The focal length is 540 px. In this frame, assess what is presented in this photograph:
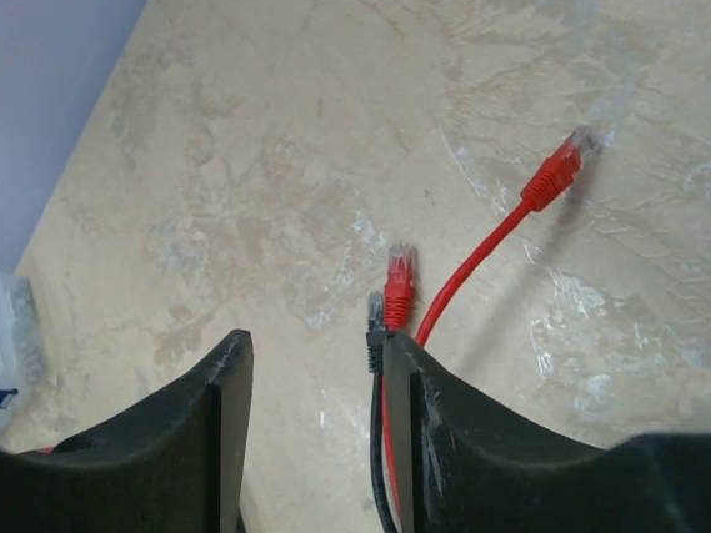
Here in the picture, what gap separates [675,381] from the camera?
0.702 ft

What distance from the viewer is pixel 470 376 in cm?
26.2

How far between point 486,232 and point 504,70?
8.4cm

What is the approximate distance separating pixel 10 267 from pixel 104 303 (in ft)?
0.865

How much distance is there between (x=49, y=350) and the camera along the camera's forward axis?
51.3cm

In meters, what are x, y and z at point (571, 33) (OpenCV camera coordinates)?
(0.101, -0.110, 0.263)

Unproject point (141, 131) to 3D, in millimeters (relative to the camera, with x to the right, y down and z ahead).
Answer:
(-191, -120, 476)

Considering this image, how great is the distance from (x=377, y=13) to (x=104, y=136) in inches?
12.48

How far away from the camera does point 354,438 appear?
11.53 inches

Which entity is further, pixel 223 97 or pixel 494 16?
pixel 223 97

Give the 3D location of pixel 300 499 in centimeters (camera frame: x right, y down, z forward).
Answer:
(-3.2, 13.4, 30.5)

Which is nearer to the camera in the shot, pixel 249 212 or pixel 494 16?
pixel 494 16

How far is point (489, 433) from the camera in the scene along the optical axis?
0.259 ft

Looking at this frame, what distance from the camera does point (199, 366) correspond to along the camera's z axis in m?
0.113

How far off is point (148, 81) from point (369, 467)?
39.2 centimetres

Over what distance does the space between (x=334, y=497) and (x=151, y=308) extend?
219 millimetres

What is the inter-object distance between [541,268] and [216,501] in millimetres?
195

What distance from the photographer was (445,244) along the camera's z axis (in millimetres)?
282

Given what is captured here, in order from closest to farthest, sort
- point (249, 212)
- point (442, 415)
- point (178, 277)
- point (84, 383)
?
point (442, 415) < point (249, 212) < point (178, 277) < point (84, 383)

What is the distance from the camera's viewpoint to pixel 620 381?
0.225m

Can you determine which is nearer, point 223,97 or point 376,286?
point 376,286

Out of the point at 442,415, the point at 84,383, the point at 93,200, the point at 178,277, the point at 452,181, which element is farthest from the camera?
the point at 93,200

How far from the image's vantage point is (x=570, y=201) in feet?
0.818
